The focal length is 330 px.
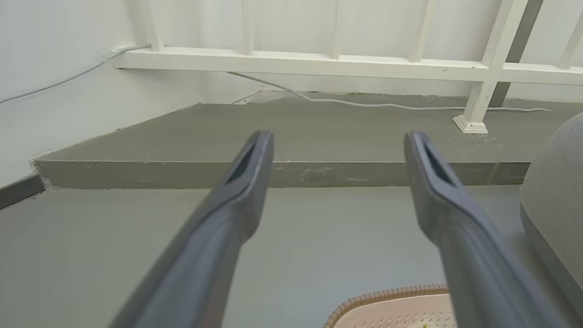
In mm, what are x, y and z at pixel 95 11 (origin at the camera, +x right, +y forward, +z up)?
(-375, 630, 291)

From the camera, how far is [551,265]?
1.766 ft

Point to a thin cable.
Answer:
(369, 106)

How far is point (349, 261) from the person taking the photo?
2.055 feet

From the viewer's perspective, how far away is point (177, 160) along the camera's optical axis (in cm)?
72.3

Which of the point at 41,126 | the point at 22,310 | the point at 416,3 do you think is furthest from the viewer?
the point at 416,3

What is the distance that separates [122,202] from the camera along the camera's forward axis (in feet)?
2.399

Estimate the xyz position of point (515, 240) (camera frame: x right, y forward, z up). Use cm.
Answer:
(45.7, 64.9, -16.0)

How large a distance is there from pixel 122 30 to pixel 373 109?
2.079 feet

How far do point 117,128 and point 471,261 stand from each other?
2.822 ft

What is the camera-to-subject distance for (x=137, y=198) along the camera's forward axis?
0.744 metres

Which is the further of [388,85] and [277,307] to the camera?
[388,85]

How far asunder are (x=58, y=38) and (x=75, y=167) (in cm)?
25.9

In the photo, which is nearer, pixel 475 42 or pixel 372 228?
pixel 372 228

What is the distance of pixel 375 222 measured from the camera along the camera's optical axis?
2.283ft

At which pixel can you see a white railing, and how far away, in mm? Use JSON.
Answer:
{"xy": [408, 68], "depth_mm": 721}

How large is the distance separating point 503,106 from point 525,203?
508mm

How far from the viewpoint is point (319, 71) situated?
28.48 inches

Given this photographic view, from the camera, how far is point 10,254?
2.070 ft
